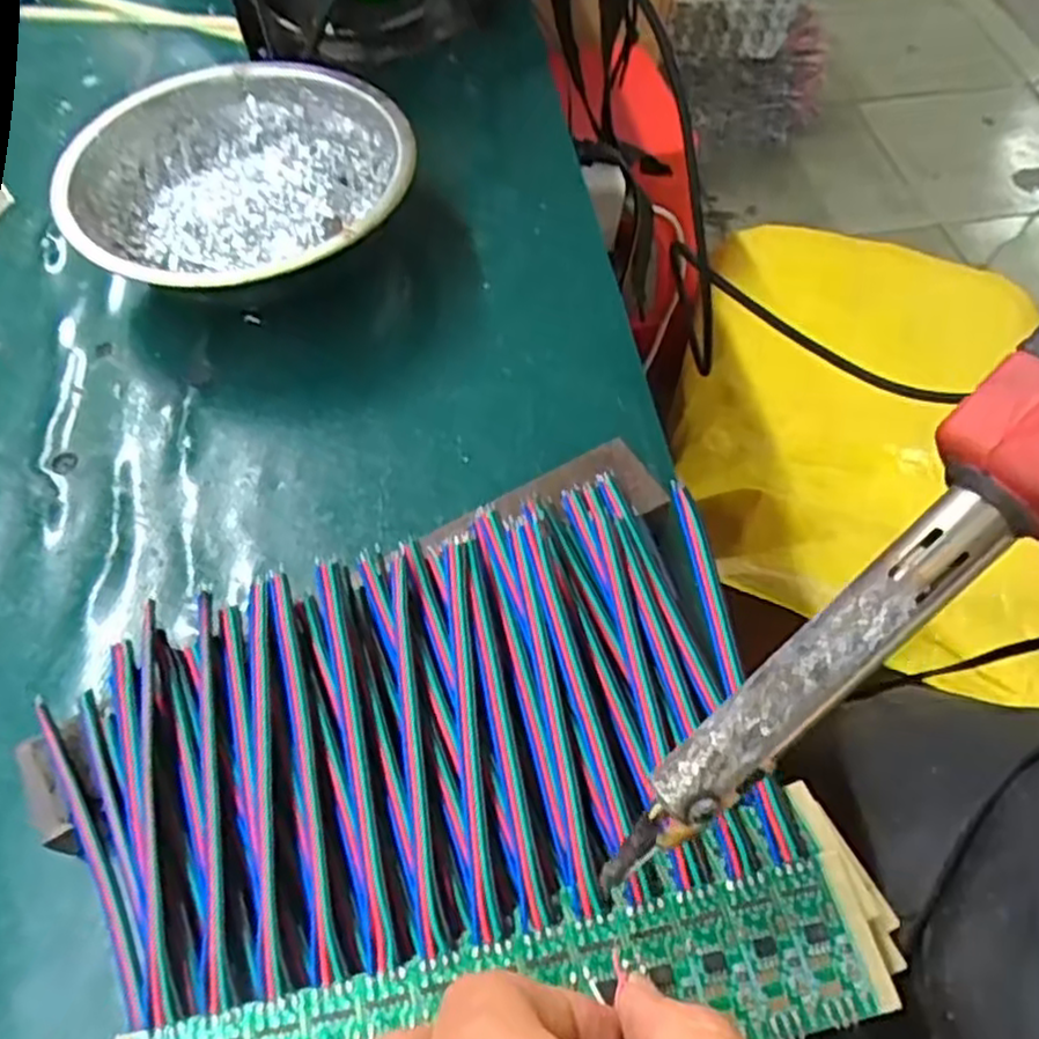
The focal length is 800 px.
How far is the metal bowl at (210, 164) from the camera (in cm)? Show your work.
Opposite edges: (52, 218), (412, 129)
True size ≈ 14.8 cm
Size in the image = sqrt((412 - 52)^2 + (218 - 129)^2) = 371 px
Depth = focal length * true size / size in the image = 800 * 14.8 / 371 = 31.9 cm
